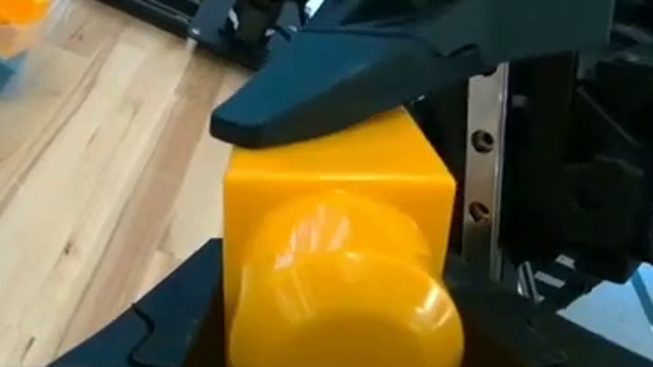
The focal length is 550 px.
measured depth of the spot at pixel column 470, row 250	6.3 inches.
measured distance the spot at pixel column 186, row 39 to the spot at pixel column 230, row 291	23.4 inches.
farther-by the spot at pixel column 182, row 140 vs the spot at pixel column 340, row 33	15.9 inches.
